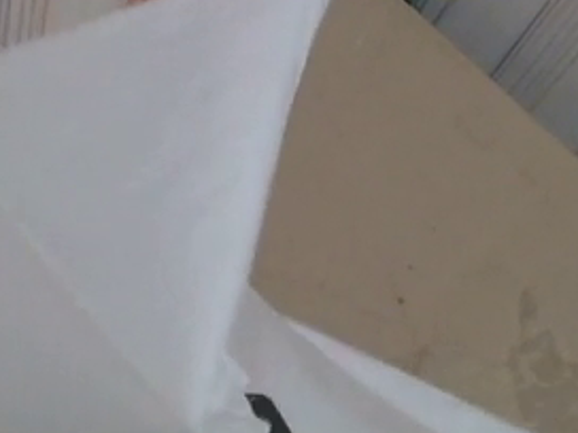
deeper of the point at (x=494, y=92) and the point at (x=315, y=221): point at (x=494, y=92)
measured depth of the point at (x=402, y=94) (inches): 25.2
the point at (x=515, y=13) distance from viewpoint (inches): 28.5
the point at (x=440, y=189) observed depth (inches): 23.4
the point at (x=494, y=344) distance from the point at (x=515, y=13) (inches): 12.8
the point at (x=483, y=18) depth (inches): 29.3
